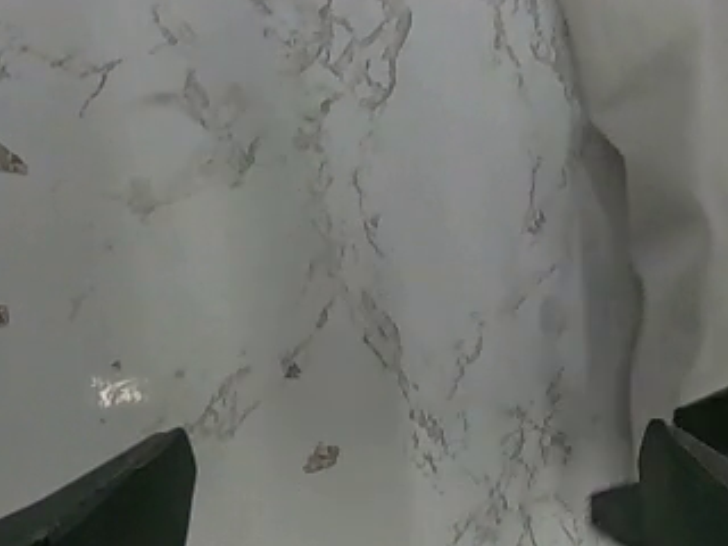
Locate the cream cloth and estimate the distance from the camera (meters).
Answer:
(706, 133), 0.324 meters

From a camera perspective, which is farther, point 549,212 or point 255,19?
point 549,212

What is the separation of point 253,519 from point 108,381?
5.0 cm

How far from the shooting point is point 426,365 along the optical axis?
9.94 inches

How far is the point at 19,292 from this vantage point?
0.196m

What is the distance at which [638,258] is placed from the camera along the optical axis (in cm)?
30.5

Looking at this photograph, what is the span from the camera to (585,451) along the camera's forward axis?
0.284 meters

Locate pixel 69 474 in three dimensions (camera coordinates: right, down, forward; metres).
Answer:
(-0.064, 0.044, 0.197)

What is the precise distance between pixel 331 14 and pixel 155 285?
0.292 ft

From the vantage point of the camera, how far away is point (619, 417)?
0.965 ft

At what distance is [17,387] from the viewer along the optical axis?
0.193 metres

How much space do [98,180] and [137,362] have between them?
4.2 centimetres

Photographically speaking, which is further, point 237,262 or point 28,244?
point 237,262

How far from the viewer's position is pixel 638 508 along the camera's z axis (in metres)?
0.242

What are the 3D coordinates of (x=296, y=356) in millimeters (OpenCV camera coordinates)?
(-17, 22, 230)

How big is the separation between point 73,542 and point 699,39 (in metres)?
0.304

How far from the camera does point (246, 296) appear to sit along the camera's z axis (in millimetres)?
224
